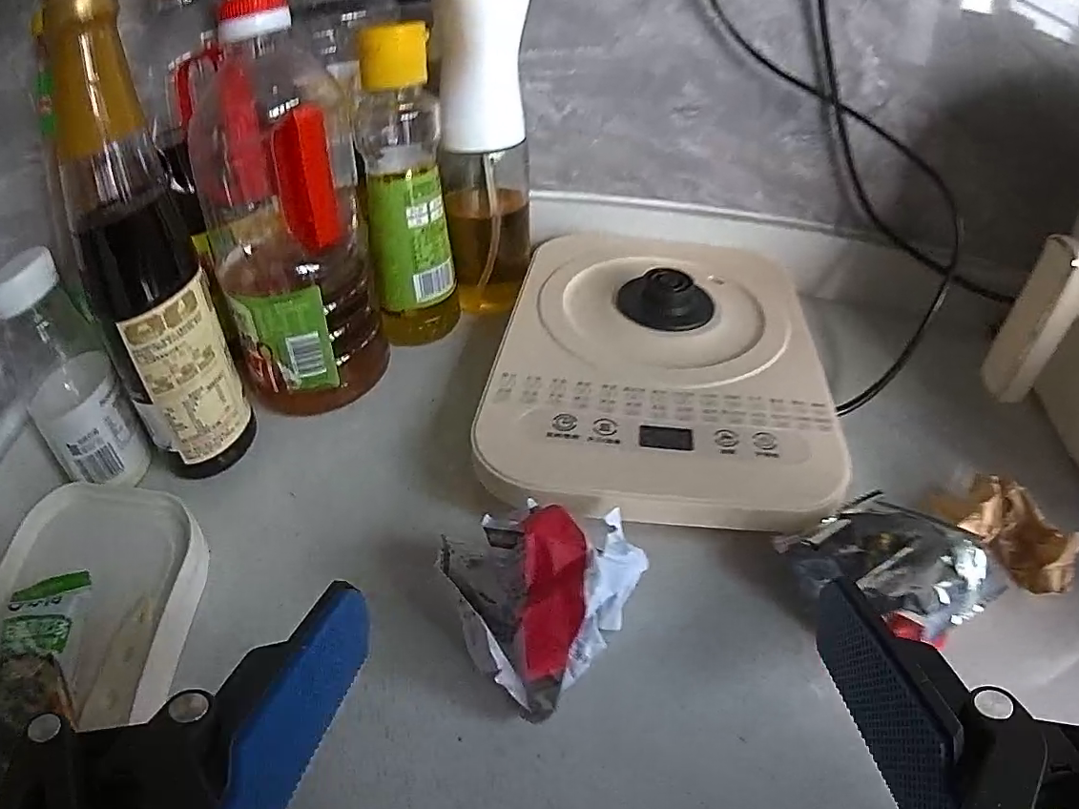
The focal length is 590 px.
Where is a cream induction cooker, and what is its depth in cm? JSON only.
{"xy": [655, 383], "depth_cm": 28.1}
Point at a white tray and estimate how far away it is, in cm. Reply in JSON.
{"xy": [141, 547], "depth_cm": 20.2}
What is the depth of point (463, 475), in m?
0.270
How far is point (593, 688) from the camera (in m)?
0.198
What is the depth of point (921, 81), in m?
0.295
